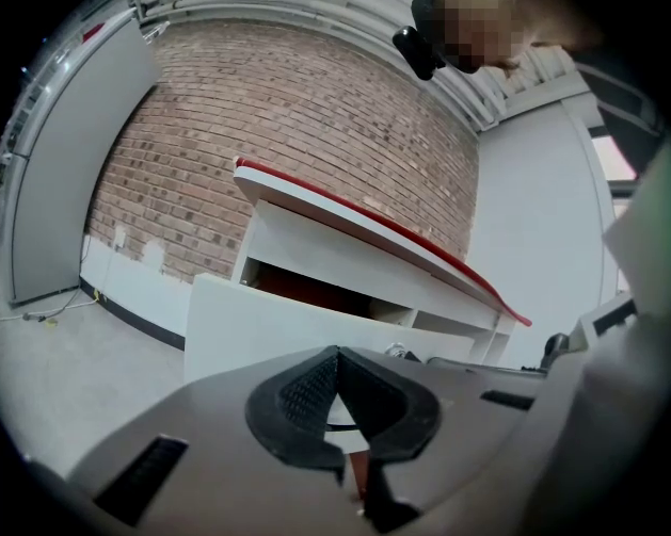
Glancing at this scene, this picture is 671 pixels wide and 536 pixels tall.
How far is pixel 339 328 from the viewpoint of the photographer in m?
0.11

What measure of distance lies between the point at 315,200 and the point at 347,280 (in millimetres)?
128

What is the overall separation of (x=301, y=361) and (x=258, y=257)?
16.0 centimetres

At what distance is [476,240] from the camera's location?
1115 mm

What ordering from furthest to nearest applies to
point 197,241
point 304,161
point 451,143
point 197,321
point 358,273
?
point 451,143, point 304,161, point 197,241, point 358,273, point 197,321

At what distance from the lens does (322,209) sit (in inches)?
6.38

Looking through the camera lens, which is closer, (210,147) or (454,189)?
(210,147)

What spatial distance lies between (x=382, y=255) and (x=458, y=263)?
0.13 metres

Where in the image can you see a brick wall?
[292,112]

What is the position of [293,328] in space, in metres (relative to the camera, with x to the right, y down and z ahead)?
(-0.028, 0.042, 0.104)

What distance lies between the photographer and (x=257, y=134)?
62.6 centimetres

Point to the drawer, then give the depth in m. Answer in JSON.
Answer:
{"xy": [267, 321], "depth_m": 0.100}

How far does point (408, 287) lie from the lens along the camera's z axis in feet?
0.90

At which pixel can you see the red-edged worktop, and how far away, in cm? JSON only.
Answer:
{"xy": [347, 215], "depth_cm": 16.6}

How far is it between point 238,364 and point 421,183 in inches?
49.29

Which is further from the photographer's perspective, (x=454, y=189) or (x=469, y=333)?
(x=454, y=189)

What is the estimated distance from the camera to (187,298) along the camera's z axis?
0.61 m

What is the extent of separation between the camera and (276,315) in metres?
0.10

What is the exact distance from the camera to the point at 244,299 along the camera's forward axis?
0.10 meters

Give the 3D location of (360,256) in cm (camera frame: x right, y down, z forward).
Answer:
(3.7, -1.8, 24.1)
